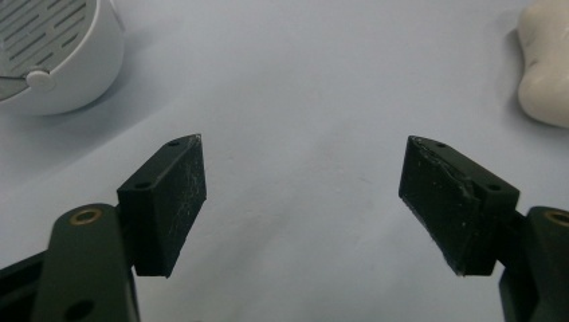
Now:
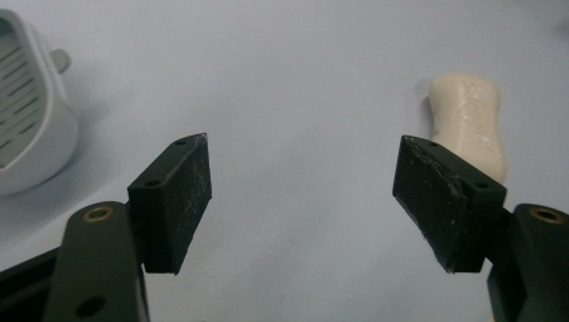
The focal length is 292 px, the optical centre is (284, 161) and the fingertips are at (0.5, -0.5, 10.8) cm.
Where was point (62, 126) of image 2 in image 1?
[110, 37]
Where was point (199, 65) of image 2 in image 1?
out of view
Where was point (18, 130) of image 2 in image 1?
[60, 43]
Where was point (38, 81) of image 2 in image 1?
out of view
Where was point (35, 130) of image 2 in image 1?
[78, 40]
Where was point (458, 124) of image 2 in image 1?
[564, 48]
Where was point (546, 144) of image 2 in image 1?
out of view
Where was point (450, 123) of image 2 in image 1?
[554, 49]
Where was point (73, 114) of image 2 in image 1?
[122, 28]
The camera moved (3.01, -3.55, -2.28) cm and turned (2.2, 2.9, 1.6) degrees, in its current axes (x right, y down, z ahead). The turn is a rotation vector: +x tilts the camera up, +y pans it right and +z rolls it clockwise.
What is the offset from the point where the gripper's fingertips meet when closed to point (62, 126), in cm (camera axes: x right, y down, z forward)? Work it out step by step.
In image 1: (110, 37)
Lens distortion: small
Corrected for the turn = (110, 37) rotated by (-2.2, -2.9, -1.6) degrees = (89, 51)
Shift in y = 51 - 126 = -75 px
Pixels from centre = 51 - 161 = -110 px
Depth = (focal length * move down - pixels from centre * move ahead) / shift = (292 * (-3.55) - (-110) * (-2.28)) / (-75) = (-1036.6 - 250.8) / (-75) = -1287.4 / (-75) = 17.2 cm
Right of the camera = (x - centre x) * depth / focal length = (62 - 284) * 17.2 / 292 = -13.1 cm
Down from the camera = (y - centre y) * depth / focal length = (126 - 161) * 17.2 / 292 = -2.1 cm
Offset = (right, down, depth) - fingertips = (-13.1, -2.1, 17.2) - (0.5, -0.5, 10.8) = (-13.6, -1.6, 6.4) cm
Between the fingers? no
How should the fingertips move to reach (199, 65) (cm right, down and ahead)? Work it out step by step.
In image 1: out of view, so can't triangulate
Depth by eye ~ 24.7 cm
Right of the camera = (x - centre x) * depth / focal length = (199 - 284) * 24.7 / 292 = -7.2 cm
Down from the camera = (y - centre y) * depth / focal length = (65 - 161) * 24.7 / 292 = -8.1 cm
Offset = (right, down, depth) - fingertips = (-7.2, -8.1, 24.7) - (0.5, -0.5, 10.8) = (-7.7, -7.6, 13.9) cm
Between the fingers? no
